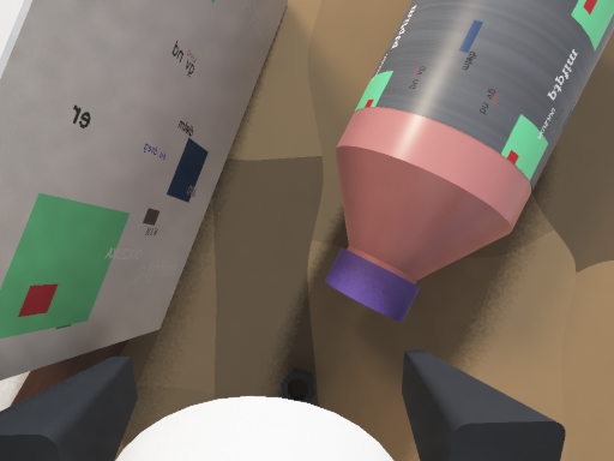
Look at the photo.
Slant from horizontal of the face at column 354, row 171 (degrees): 59
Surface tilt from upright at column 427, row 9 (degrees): 43
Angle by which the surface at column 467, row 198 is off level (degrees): 39
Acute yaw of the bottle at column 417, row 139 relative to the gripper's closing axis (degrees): 62
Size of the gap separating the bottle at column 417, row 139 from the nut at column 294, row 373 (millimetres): 40
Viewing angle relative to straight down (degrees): 8
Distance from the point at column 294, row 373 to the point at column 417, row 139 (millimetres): 107
